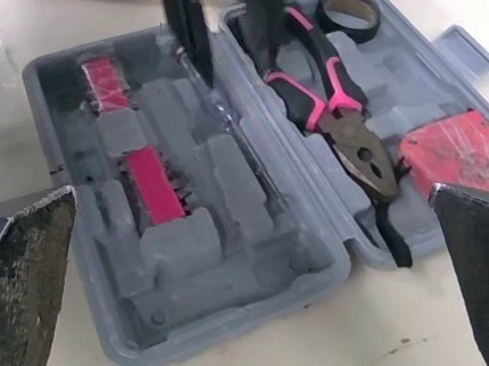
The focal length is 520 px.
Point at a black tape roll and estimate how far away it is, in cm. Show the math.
Position in the image: (341, 1)
Edge pixels: (318, 3), (377, 25)
Size in the image = sqrt((377 - 318)^2 + (25 - 3)^2) = 63 px
True size: about 4.1 cm
Depth = focal length * true size / size in the image = 520 * 4.1 / 63 = 33.8 cm
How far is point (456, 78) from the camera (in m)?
0.312
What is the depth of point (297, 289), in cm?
23.6
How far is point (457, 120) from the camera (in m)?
0.288
